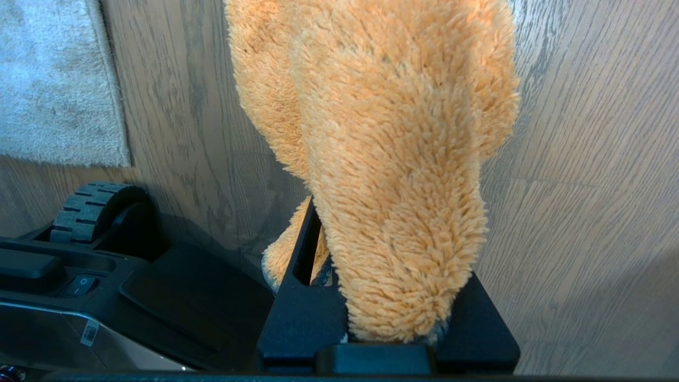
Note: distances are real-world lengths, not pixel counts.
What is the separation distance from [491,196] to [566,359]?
1.326 ft

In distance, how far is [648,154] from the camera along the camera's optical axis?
0.43 metres

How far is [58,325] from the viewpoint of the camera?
0.29 meters

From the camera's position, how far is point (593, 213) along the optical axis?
18.76 inches

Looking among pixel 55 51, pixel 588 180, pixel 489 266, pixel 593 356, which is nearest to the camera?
pixel 55 51

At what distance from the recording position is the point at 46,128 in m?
0.45

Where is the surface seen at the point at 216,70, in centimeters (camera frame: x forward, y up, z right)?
(42.1, 14.7, -15.0)

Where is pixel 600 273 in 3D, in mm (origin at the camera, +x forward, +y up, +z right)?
(525, -134, 414)

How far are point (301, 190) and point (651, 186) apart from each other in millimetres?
481

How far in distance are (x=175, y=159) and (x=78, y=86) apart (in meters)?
0.14

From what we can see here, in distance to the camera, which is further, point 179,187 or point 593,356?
point 593,356

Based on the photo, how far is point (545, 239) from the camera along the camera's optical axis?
501 millimetres

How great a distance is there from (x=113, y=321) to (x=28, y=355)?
11.1 centimetres

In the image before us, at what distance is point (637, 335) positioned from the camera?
58.3 centimetres

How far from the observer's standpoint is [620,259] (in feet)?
1.68

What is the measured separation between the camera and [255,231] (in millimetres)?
531

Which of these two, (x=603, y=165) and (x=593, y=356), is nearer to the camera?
(x=603, y=165)

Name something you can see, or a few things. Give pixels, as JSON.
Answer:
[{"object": "fluffy mustard-tan cloth", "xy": [392, 159]}]
